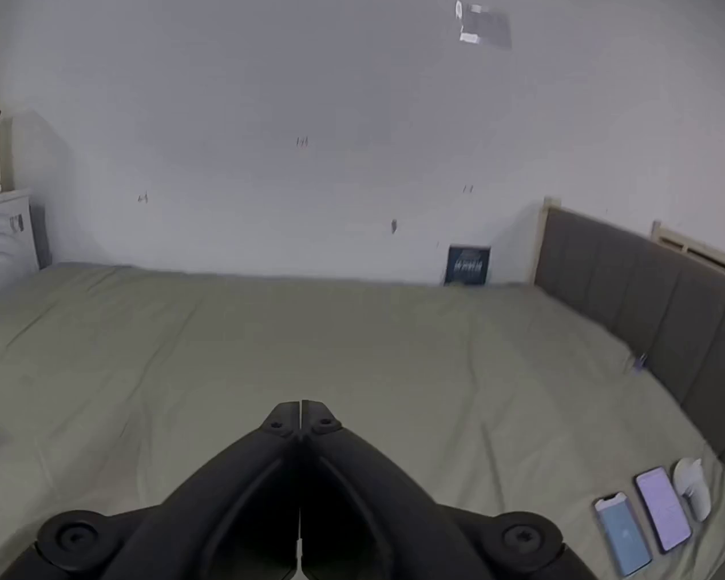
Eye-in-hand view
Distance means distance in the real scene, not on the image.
(1) What is the direct line distance between point [149, 79] and point [350, 403]? Reply in plain English.
Solution: Just about 131.3 centimeters.
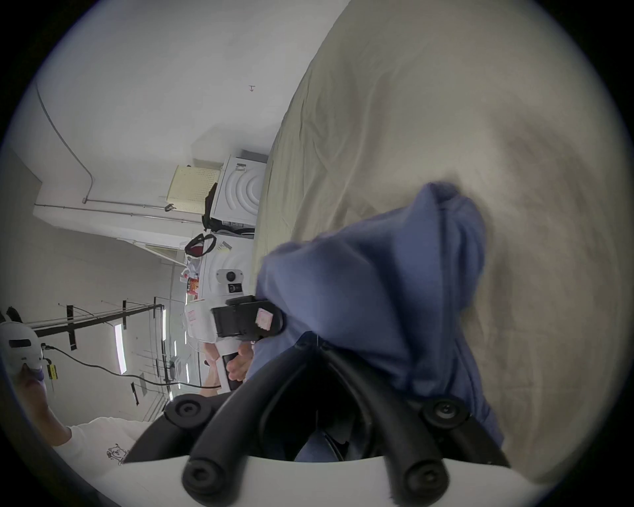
(2) What is the direct line distance between point [278, 180] and point [170, 315]? Reply in plain English.
Solution: Just about 682.7 centimeters.
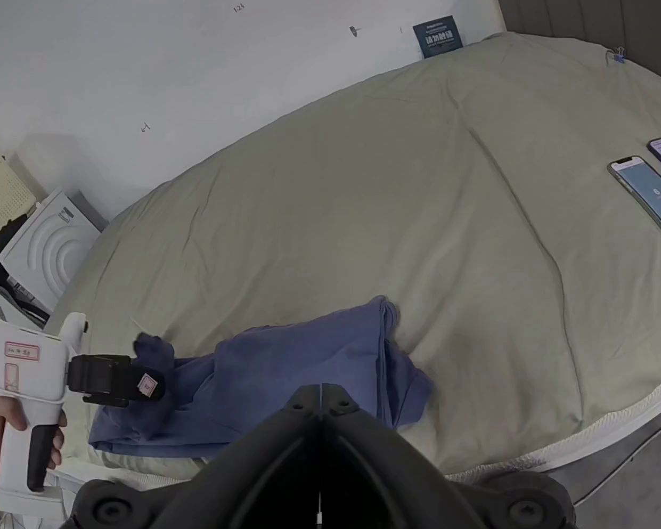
(3) What is the direct line distance between point [396, 490] and point [269, 452]? Reply in plain English.
Solution: Just about 3.3 centimeters.
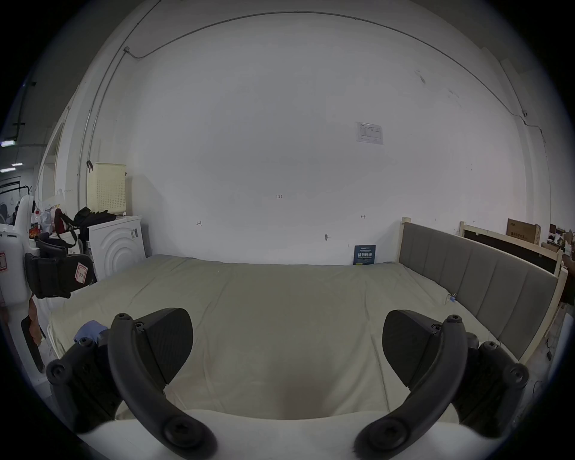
(4) What is the direct line distance between point [295, 135] and point [376, 364]? Reply in plain English.
Solution: Just about 132.9 centimeters.
